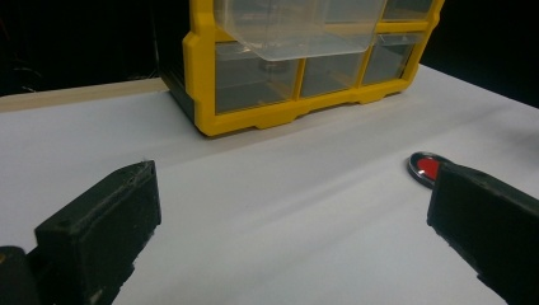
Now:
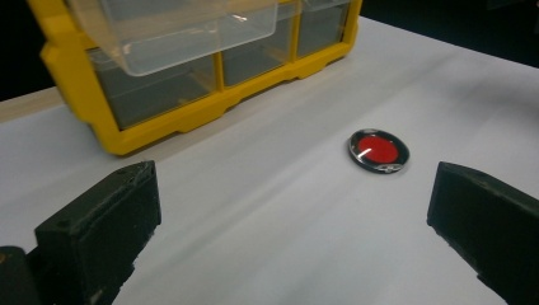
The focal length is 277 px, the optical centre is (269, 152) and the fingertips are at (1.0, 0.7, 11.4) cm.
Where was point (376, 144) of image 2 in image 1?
[432, 165]
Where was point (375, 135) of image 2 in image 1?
[432, 158]
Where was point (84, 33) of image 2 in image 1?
[220, 29]
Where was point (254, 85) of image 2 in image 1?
[323, 101]
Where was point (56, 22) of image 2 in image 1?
[204, 17]
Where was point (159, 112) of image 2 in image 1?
[244, 107]
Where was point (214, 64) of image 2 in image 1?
[295, 76]
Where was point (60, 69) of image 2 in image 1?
[194, 52]
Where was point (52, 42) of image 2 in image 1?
[196, 31]
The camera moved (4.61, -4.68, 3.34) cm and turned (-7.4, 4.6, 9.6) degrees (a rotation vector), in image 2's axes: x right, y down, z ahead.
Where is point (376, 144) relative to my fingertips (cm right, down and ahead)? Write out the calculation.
In image 1: (432, 165)
Lens distortion: small
With the camera's turn undone = (432, 165) rotated by (7.4, -4.6, -9.6) degrees = (402, 105)
Parallax in y = 105 − 144 = -39 px
Pixels from centre = 105 − 152 = -47 px
Depth = (focal length × move down − pixels from centre × move ahead) / parallax = (277 × (-4.68) − (-47) × 3.34) / (-39) = (-1296.36 − (-156.98)) / (-39) = -1139.38 / (-39) = 29.2 cm
Right of the camera = (x − centre x) × depth / focal length = (376 − 269) × 29.2 / 277 = 11.3 cm
Down from the camera = (y − centre y) × depth / focal length = (144 − 152) × 29.2 / 277 = -0.8 cm
From the fingertips = (right, down, depth) − fingertips = (11.3, -0.8, 29.2) − (1.0, 0.7, 11.4) = (10.3, -1.5, 17.8) cm
Between the fingers? no
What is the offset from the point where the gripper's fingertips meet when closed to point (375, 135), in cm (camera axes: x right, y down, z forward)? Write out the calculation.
In image 1: (432, 158)
Lens distortion: small
With the camera's turn undone = (432, 158) rotated by (7.4, -4.6, -9.6) degrees = (401, 98)
Parallax in y = 98 − 135 = -37 px
Pixels from centre = 98 − 152 = -54 px
Depth = (focal length × move down − pixels from centre × move ahead) / parallax = (277 × (-4.68) − (-54) × 3.34) / (-37) = (-1296.36 − (-180.36)) / (-37) = -1116 / (-37) = 30.2 cm
Right of the camera = (x − centre x) × depth / focal length = (375 − 269) × 30.2 / 277 = 11.6 cm
Down from the camera = (y − centre y) × depth / focal length = (135 − 152) × 30.2 / 277 = -1.9 cm
From the fingertips = (right, down, depth) − fingertips = (11.6, -1.9, 30.2) − (1.0, 0.7, 11.4) = (10.6, -2.6, 18.8) cm
Between the fingers? no
